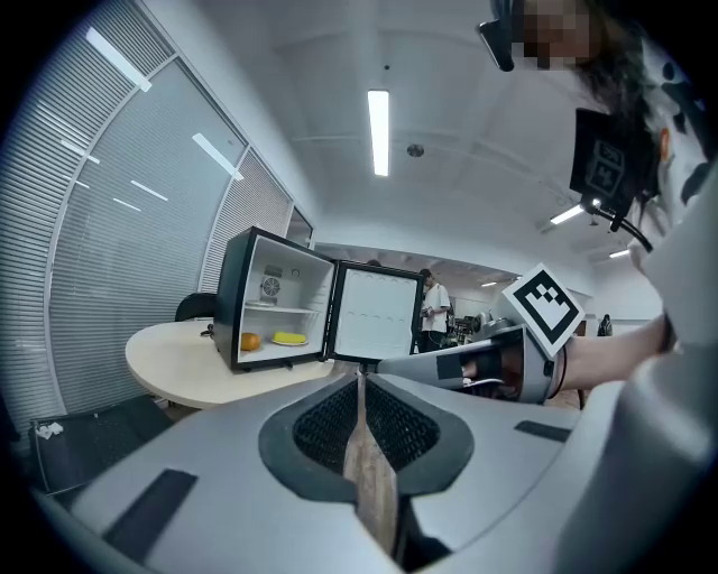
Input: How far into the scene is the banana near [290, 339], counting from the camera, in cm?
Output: The banana near [290, 339] sits about 70cm away.
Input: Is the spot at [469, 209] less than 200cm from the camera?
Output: No.
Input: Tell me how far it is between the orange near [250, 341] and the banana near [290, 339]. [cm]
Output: About 19cm apart.
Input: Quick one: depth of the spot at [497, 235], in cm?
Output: 272cm.
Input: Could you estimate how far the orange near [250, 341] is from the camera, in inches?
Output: Maybe 20in.
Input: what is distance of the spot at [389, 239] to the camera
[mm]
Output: Roughly 2975mm from the viewpoint.
